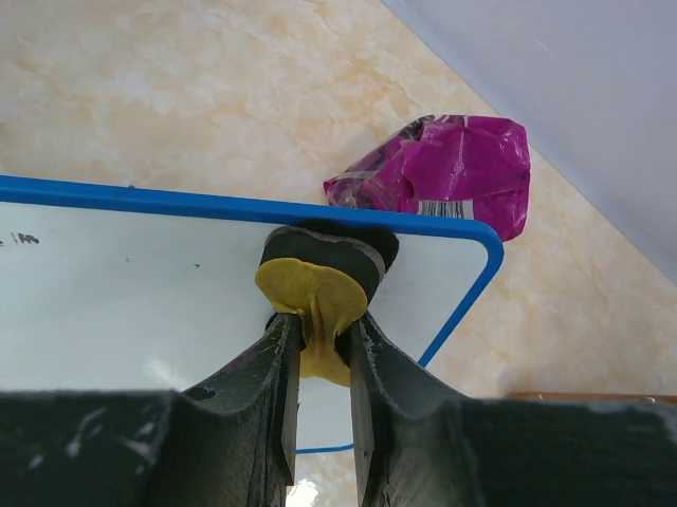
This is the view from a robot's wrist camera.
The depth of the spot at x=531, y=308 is 39 cm.
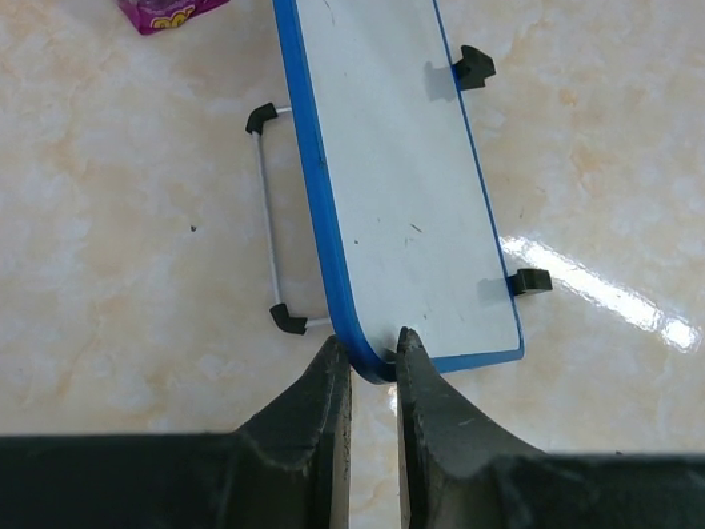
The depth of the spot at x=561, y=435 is 31 cm.
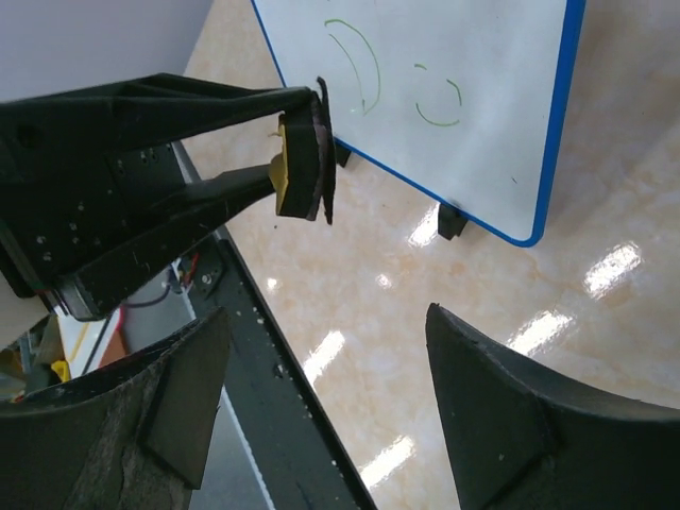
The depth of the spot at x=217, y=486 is 55 cm.
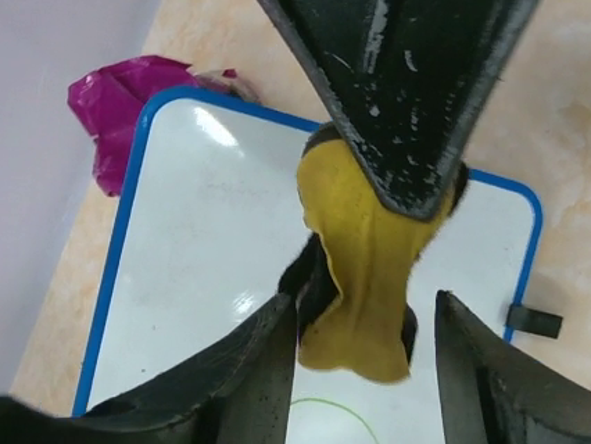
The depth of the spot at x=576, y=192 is 29 cm.
